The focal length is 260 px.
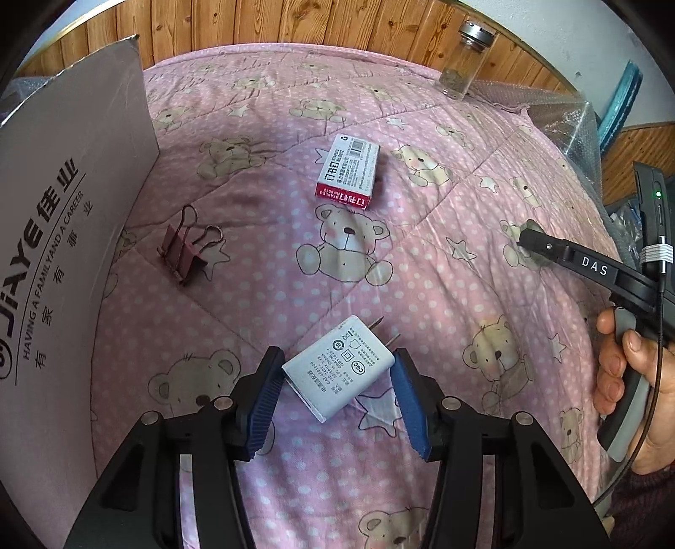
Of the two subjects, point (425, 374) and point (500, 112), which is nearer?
point (425, 374)

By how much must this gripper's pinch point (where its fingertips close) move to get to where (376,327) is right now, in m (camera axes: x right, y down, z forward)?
(0.022, -0.012, 0.010)

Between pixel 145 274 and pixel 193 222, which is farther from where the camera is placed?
pixel 193 222

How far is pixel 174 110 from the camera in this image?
0.21 meters

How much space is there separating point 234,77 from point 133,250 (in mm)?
308

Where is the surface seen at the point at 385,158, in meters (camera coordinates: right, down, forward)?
(0.043, -0.116, 0.211)

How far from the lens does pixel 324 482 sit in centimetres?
9.9

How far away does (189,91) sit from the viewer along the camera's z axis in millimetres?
232

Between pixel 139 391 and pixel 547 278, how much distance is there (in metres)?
0.33

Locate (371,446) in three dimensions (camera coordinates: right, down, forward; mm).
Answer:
(17, 80, 111)

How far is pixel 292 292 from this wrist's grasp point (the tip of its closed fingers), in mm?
41

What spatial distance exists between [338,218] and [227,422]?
137 mm

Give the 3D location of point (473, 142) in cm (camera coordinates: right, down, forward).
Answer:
(19.1, -20.2, 28.5)

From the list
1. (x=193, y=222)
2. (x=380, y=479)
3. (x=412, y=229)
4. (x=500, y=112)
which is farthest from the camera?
(x=500, y=112)

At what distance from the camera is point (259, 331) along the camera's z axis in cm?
12.7

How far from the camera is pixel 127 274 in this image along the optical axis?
0.403 ft

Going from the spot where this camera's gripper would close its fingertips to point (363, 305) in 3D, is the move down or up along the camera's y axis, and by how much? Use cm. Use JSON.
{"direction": "up", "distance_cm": 2.4}

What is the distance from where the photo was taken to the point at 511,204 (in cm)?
22.9

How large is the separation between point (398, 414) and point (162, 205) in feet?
0.66

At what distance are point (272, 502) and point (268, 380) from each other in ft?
0.23

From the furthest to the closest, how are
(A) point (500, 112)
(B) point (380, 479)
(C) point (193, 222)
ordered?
1. (A) point (500, 112)
2. (C) point (193, 222)
3. (B) point (380, 479)

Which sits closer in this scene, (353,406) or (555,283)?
(353,406)

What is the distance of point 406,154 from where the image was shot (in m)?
0.22

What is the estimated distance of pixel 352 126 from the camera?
23.1cm

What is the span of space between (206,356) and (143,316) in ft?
0.15

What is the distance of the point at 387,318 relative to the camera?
0.14 meters

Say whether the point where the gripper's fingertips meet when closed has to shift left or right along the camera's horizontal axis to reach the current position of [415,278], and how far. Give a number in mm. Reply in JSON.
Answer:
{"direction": "right", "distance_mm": 50}
